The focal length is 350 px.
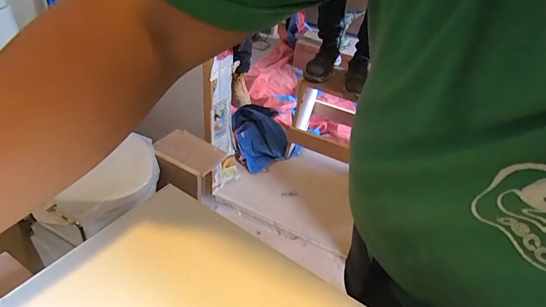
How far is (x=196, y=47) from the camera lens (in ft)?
0.84

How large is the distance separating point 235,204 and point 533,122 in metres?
1.45

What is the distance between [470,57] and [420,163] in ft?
0.27

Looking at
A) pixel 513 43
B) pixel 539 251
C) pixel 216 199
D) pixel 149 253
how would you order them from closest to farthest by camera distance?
pixel 513 43 → pixel 539 251 → pixel 149 253 → pixel 216 199

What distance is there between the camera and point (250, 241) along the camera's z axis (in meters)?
0.32

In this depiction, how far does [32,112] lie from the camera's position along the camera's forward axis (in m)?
0.20

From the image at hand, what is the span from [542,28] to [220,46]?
0.623 ft

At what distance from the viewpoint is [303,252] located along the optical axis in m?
1.44

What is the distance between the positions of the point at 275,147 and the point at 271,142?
35 mm

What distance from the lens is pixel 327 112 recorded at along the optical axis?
200.9 centimetres

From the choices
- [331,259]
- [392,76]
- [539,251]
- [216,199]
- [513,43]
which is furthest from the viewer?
[216,199]

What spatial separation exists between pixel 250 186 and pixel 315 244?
16.06 inches

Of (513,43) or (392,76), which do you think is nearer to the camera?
(513,43)

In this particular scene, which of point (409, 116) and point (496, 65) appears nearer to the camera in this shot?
point (496, 65)

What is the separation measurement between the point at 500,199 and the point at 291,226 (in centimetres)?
133.5

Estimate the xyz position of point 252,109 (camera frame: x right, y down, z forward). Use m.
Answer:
(-0.116, -0.243, 1.952)

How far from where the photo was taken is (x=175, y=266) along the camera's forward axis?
0.962 ft

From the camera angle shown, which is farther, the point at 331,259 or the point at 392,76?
the point at 331,259

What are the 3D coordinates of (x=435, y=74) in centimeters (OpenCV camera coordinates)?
(10.1, -4.9, 22.6)

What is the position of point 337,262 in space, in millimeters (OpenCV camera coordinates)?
(257, 435, 1410)

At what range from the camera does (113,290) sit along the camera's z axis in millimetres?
270

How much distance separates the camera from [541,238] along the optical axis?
0.20 m

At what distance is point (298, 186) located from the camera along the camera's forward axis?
168.4 centimetres
